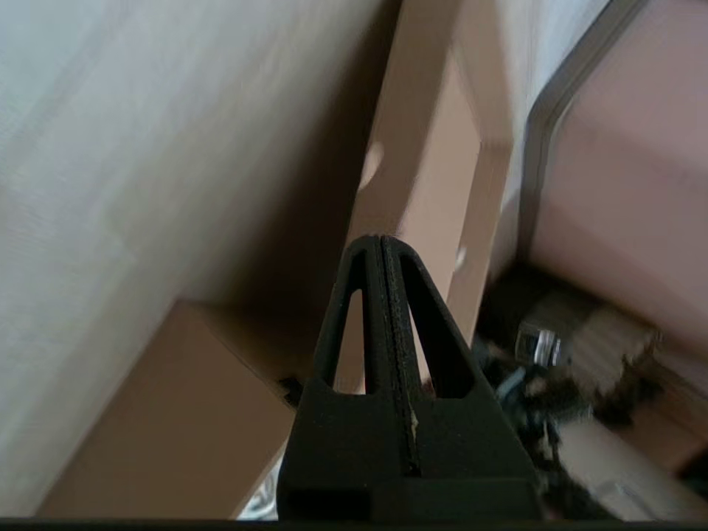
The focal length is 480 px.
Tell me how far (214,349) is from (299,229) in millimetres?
134

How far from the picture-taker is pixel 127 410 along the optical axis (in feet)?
0.963

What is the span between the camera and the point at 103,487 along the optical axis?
0.286 metres

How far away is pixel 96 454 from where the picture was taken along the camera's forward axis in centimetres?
29.5

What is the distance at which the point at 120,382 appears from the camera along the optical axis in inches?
11.86

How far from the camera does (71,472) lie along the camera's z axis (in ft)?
0.983

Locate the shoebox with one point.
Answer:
(189, 428)

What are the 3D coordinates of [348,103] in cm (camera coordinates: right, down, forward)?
(-0.4, -11.2, 33.7)

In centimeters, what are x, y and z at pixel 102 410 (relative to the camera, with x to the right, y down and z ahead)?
(-16.1, 9.2, 30.0)

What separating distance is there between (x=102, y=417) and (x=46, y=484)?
0.060m

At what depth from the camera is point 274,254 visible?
0.375m

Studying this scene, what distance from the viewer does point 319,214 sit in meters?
0.395

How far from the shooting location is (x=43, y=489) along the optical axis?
0.997 ft
